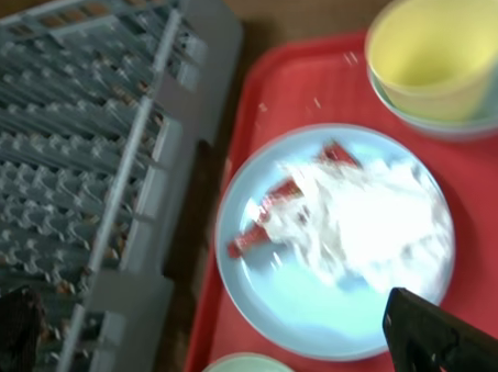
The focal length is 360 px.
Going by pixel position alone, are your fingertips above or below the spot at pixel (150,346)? above
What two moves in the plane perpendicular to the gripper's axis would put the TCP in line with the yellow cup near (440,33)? right: 15.3cm, up: 5.8cm
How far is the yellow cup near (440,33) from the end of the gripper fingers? around 24.9cm
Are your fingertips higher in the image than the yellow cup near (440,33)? no
